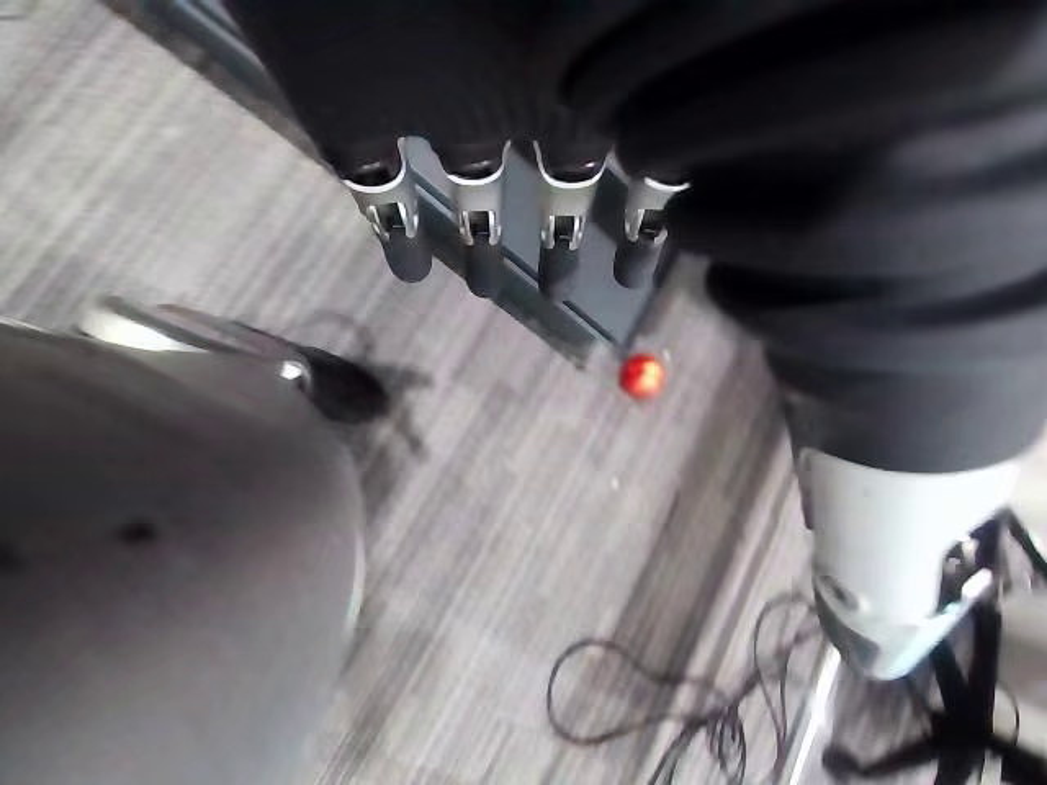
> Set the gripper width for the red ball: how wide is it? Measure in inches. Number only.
2.4
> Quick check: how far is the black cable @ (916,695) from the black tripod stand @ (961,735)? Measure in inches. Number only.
4.6
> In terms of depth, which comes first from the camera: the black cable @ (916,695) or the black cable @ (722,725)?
black cable @ (722,725)
